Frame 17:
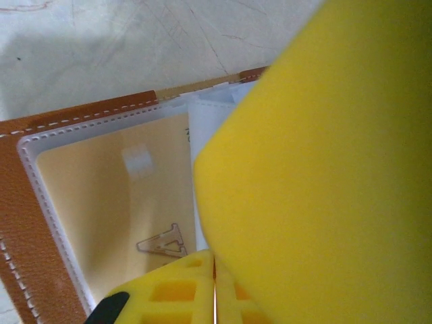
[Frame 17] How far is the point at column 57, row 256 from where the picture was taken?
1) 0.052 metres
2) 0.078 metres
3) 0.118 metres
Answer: 2)
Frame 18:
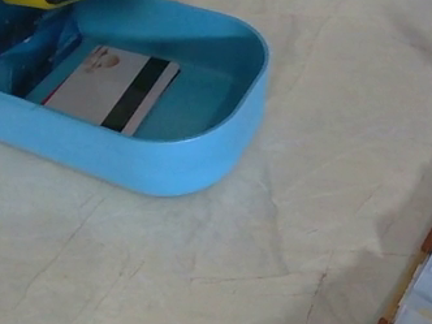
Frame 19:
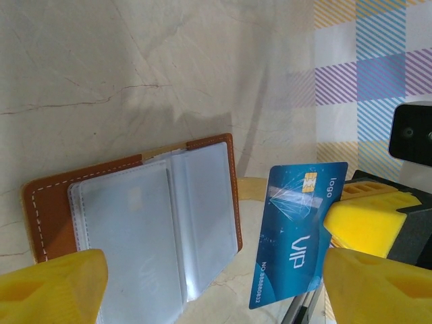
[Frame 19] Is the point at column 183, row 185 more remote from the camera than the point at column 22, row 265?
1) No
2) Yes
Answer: 2)
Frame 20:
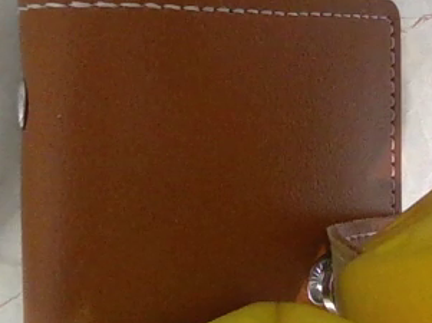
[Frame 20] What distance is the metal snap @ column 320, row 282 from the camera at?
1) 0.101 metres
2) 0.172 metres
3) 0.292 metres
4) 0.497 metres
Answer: 1)
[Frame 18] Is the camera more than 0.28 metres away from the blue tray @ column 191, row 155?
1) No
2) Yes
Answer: 1)
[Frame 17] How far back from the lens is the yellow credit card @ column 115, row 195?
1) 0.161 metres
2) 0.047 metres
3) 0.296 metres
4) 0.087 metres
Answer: 4)
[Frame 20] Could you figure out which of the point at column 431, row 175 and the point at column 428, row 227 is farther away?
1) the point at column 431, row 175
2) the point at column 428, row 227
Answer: 1)
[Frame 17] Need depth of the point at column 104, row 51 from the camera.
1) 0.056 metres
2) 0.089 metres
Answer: 2)
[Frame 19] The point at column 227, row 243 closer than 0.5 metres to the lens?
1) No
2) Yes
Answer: 2)
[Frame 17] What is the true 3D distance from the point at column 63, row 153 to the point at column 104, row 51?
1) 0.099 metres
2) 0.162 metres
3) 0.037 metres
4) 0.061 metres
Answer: 3)
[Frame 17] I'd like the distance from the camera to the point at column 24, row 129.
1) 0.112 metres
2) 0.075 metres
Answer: 2)
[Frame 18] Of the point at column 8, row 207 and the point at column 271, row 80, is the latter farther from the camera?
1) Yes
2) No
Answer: 1)
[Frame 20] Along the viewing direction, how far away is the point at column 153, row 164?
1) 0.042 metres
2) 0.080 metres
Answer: 2)
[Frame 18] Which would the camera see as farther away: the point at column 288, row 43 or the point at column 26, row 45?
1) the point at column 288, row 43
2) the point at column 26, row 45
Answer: 1)
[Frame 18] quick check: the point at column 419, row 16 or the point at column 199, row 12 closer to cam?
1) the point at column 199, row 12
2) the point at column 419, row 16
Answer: 1)
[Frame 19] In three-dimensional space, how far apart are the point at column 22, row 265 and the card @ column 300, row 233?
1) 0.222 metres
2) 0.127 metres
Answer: 2)
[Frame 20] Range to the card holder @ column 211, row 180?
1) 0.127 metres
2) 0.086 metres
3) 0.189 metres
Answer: 2)
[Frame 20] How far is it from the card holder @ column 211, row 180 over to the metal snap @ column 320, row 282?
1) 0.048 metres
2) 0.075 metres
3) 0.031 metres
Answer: 3)
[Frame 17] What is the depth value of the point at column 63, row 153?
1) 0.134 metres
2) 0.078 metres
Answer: 2)
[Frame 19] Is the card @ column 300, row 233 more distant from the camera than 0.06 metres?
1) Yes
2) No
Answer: 1)
